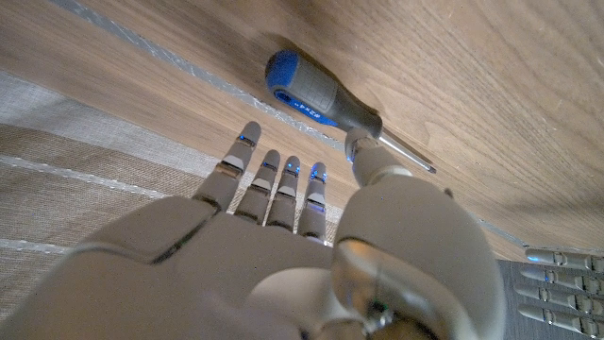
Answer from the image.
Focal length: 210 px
1. Does the gap between the lens and the spot at pixel column 103, row 172 exceed 770 mm?
no
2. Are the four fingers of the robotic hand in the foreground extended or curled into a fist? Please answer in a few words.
Extended
3. So how far away from us is the blue-and-grey handle at column 311, row 93 in this picture, in millimeters? A rough figure will do.
153 mm
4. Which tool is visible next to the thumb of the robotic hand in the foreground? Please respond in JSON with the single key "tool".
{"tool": "screwdriver"}
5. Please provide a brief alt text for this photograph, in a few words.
Robotic hand beside a screwdriver on a wooden surface
